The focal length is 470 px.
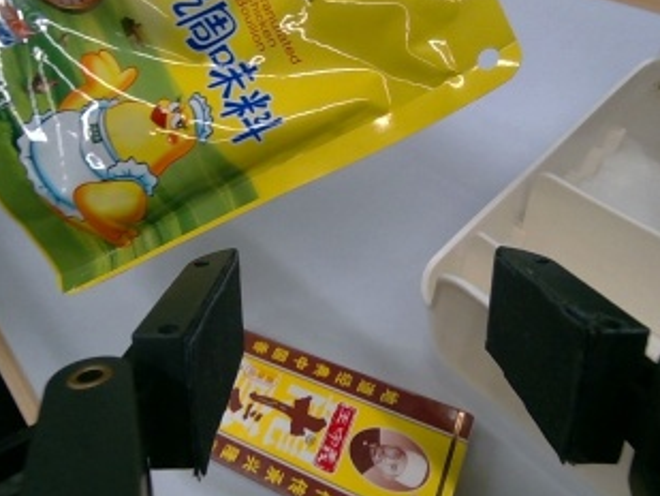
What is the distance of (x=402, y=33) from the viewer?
161mm

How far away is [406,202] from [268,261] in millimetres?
94

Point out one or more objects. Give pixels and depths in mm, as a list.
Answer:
- box (347,430): 196 mm
- pouch (197,97): 170 mm

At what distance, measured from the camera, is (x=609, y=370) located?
69mm

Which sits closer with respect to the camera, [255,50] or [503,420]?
[255,50]

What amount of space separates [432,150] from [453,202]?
4.6cm

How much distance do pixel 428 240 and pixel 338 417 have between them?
121 millimetres

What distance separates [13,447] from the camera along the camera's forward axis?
6.1 cm

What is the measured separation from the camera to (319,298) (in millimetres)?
261

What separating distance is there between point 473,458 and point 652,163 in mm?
211

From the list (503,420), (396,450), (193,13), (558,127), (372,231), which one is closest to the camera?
(193,13)

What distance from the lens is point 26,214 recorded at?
7.25 inches

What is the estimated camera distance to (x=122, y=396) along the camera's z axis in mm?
60

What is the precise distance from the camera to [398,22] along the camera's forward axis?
16.0 cm

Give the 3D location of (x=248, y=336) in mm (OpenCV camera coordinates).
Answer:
(-40, 43, 227)

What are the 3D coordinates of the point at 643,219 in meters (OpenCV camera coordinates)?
(0.177, -0.016, 0.261)

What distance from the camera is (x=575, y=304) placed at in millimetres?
74
